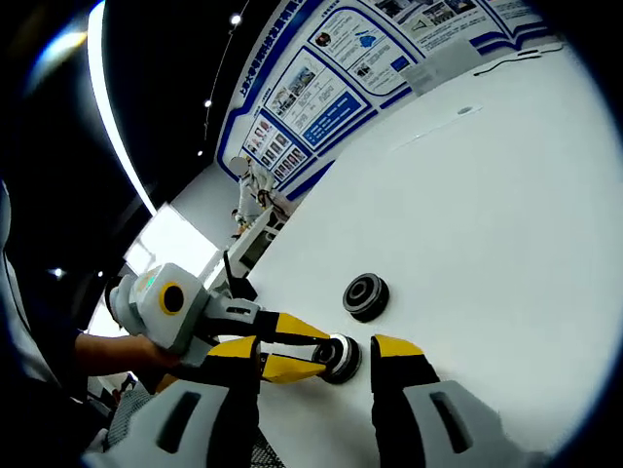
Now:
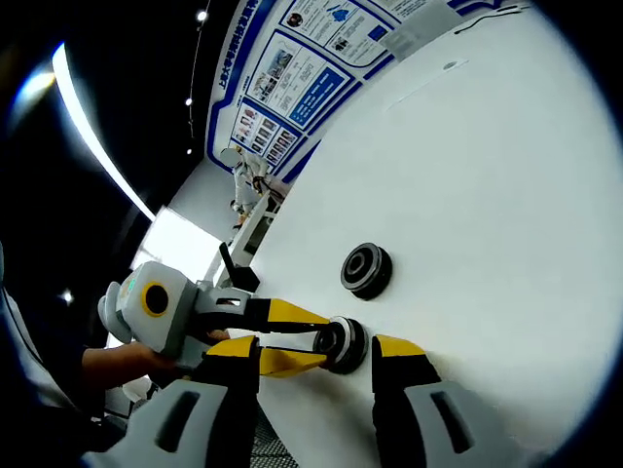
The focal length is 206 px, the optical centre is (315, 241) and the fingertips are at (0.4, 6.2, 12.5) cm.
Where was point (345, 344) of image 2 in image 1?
[342, 357]
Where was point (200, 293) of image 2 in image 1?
[211, 300]
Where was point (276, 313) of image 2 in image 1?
[283, 325]
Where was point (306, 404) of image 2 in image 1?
[300, 412]
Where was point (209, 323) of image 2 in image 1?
[218, 327]
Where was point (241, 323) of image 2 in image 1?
[249, 331]
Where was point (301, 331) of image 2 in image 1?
[302, 344]
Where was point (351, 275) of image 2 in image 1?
[353, 299]
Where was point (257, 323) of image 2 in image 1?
[264, 332]
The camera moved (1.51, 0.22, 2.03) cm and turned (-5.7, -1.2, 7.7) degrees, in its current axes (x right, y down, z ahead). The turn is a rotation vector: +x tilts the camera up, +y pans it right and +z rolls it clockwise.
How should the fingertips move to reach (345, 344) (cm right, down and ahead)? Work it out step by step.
Match in image 1: (342, 357)
Lens distortion: too large to triangulate
Depth by eye ≈ 12.2 cm
Right of the camera ≈ 2.0 cm
Down from the camera ≈ 6.8 cm
Offset = (right, down, depth) − fingertips = (2.0, 6.8, 12.2) − (0.4, 6.2, 12.5) = (1.6, 0.6, -0.3) cm
If I closed now, would that point be between the fingertips? yes
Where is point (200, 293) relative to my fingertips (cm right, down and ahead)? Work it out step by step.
Match in image 1: (211, 300)
Lens distortion: too large to triangulate
Depth by eye ≈ 16.3 cm
Right of the camera ≈ -10.6 cm
Down from the camera ≈ 4.8 cm
Offset = (right, down, depth) − fingertips = (-10.6, 4.8, 16.3) − (0.4, 6.2, 12.5) = (-11.0, -1.4, 3.8) cm
If I closed now, would that point be between the fingertips? no
